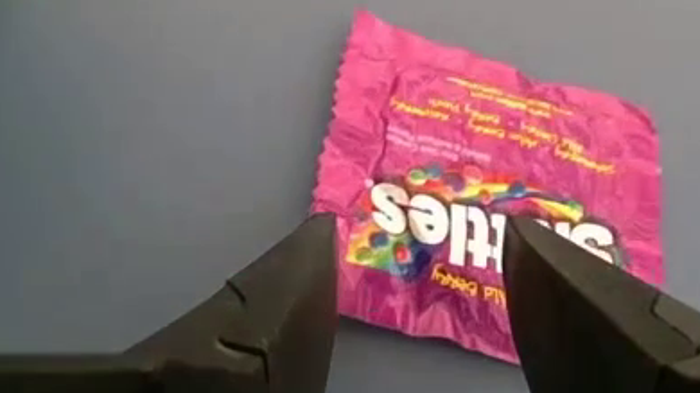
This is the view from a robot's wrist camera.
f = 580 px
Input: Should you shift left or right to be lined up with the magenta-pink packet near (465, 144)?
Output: right
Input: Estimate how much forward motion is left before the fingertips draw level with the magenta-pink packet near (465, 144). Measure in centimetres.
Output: 3.1
